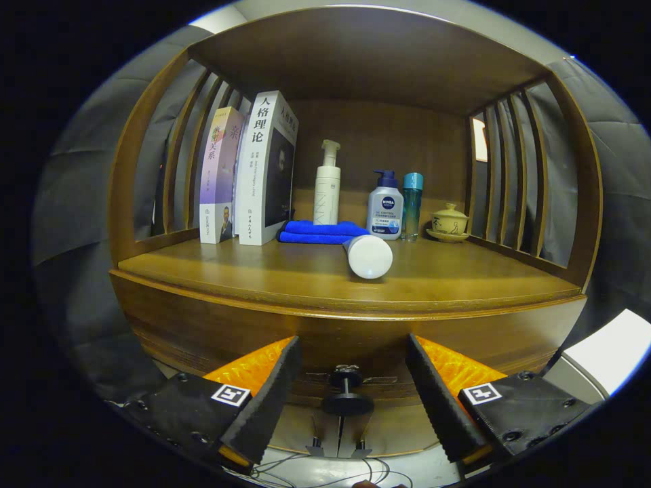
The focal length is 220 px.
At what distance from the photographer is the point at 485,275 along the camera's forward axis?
0.184 meters

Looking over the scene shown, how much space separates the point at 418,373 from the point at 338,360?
0.059 metres

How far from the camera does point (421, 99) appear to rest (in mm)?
357

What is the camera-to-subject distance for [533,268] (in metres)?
0.204

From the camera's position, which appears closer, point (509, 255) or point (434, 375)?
point (434, 375)

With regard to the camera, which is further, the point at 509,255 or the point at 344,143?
the point at 344,143

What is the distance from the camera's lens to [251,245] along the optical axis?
29.0 centimetres

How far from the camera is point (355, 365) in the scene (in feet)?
0.446

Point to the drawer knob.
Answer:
(346,396)

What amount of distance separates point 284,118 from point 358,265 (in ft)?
0.995

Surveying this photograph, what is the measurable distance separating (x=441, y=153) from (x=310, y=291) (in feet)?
1.550

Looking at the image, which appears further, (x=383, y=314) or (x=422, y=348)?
(x=383, y=314)

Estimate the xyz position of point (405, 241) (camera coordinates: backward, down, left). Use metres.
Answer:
(-0.370, -0.006, -0.140)

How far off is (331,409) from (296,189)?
45.2 cm

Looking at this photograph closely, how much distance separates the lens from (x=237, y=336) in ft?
0.468

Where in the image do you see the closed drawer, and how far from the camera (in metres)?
(352, 339), 0.133 metres

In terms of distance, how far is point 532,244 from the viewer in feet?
0.717

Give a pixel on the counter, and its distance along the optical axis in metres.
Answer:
(298, 274), 0.185 metres

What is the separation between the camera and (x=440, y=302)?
13.3cm

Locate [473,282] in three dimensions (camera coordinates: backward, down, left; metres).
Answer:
(-0.166, 0.040, -0.133)
